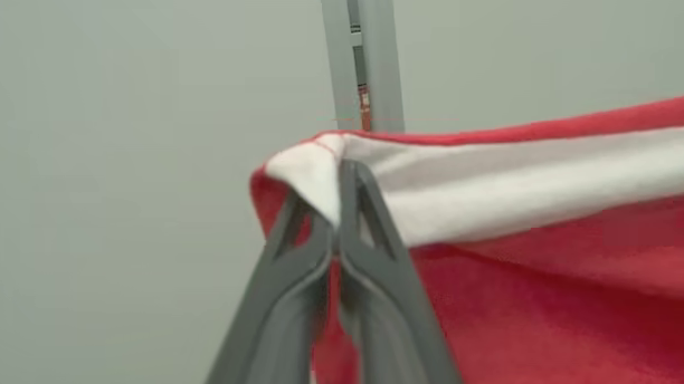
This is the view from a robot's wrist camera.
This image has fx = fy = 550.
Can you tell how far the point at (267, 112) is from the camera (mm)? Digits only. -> 581
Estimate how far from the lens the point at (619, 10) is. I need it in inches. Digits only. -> 28.2
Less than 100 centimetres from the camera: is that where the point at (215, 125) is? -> yes
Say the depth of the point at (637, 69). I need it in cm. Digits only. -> 74.5
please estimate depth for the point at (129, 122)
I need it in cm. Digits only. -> 53.0
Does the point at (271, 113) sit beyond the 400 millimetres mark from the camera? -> yes
